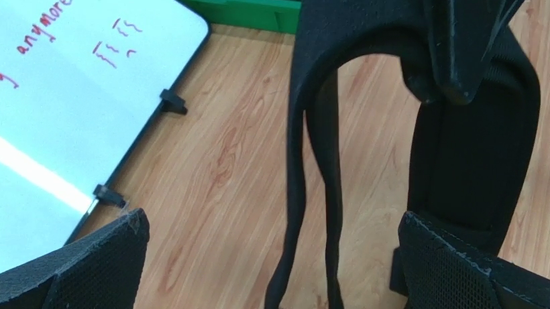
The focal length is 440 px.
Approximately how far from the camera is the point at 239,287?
42.8 cm

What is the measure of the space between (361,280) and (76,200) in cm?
31.3

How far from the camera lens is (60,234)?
1.488ft

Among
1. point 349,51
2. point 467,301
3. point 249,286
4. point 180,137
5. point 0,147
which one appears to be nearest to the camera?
point 467,301

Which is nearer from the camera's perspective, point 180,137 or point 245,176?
point 245,176

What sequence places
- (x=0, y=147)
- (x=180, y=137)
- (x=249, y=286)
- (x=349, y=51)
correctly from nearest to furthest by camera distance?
(x=349, y=51), (x=249, y=286), (x=0, y=147), (x=180, y=137)

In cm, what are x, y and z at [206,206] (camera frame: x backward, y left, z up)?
(-48.7, 7.7, -5.8)

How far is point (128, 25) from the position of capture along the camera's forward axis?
56.1cm

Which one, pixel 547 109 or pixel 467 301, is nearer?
pixel 467 301

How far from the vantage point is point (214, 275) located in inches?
17.33

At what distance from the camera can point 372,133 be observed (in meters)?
0.494

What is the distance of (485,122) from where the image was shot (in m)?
0.169

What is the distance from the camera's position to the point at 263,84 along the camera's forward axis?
1.860ft

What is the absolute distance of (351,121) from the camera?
1.667 ft

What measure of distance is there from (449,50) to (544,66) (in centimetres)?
46.4

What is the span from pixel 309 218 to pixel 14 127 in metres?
0.334

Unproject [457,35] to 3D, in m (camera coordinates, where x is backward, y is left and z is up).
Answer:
(-0.117, -0.049, 0.032)

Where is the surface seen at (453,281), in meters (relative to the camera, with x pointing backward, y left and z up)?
(-0.102, -0.042, -0.030)

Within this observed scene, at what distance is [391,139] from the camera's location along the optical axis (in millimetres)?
485

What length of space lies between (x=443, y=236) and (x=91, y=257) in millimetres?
91

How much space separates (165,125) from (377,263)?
0.316m

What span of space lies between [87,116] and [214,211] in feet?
0.609

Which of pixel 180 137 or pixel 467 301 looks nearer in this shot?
pixel 467 301
